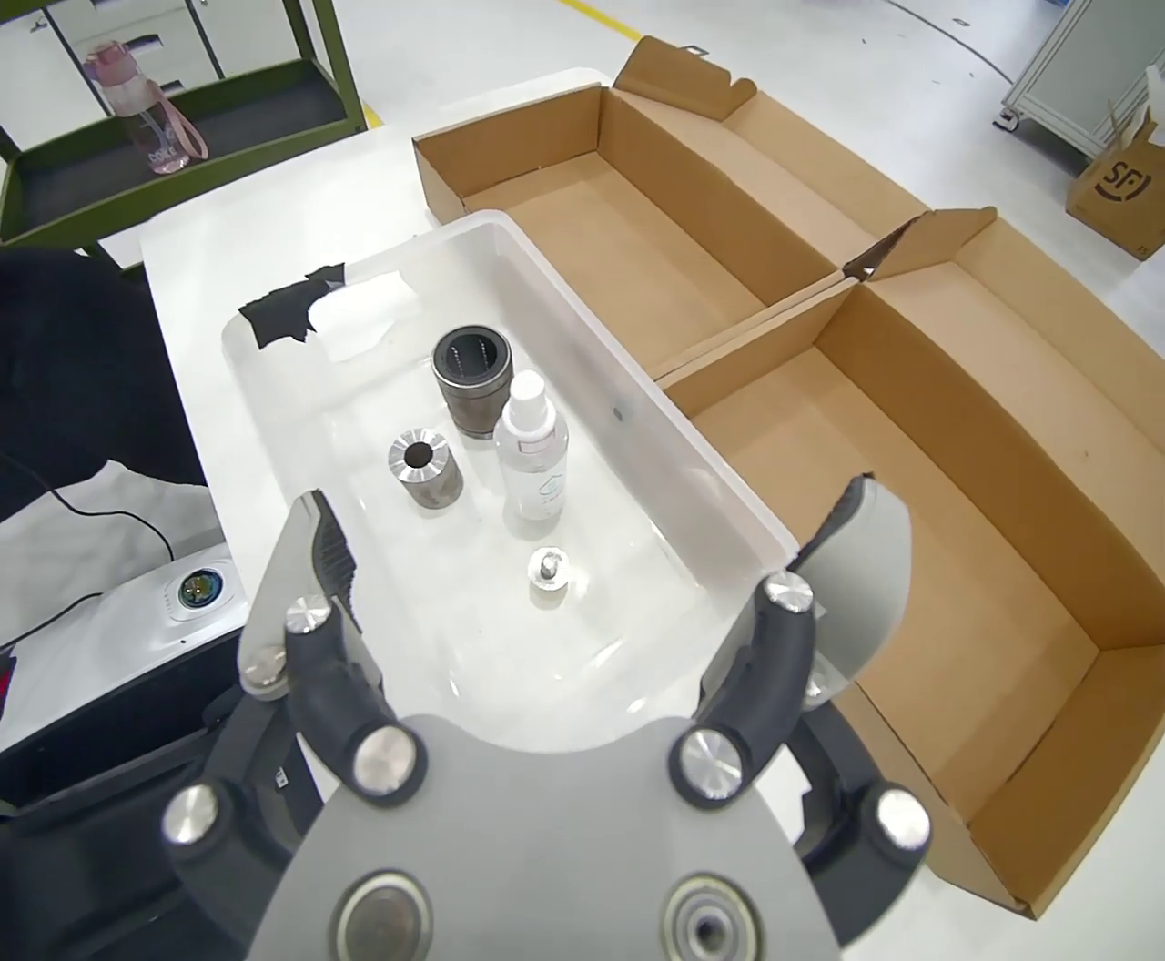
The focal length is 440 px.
Farther one, the bottle near (531, 435) or the smaller silver cylinder near (422, 461)?
Answer: The smaller silver cylinder
Quick check: width of the smaller silver cylinder near (422, 461)?
Answer: Approximately 3.5 cm
How far does the smaller silver cylinder near (422, 461) sit from the white cap near (528, 389)?
Answer: Approximately 12.4 cm
